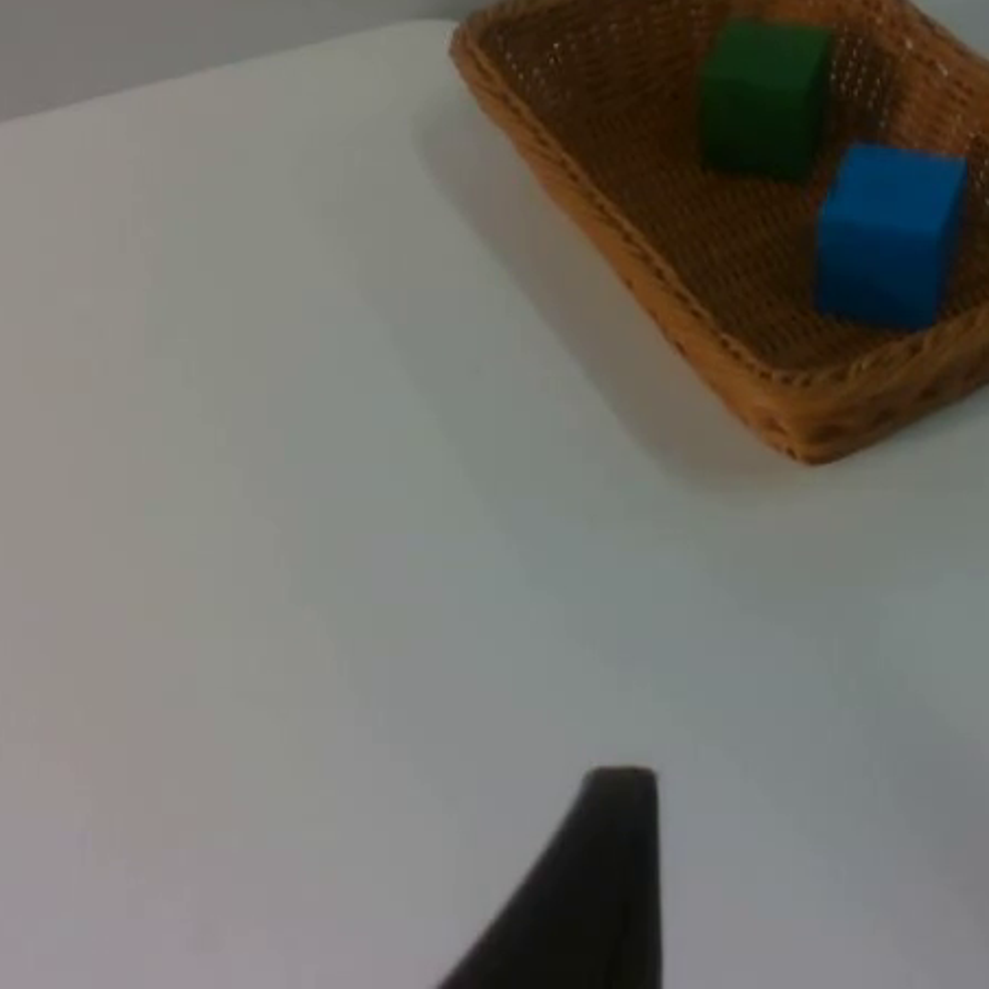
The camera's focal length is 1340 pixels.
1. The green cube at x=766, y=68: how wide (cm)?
5.7 centimeters wide.
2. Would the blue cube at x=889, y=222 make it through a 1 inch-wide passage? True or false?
False.
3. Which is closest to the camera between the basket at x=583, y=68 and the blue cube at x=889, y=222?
Going with the blue cube.
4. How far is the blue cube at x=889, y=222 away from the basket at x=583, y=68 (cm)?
Somewhere around 20.7 centimeters.
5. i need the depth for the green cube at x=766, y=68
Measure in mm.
Roughly 589 millimeters.
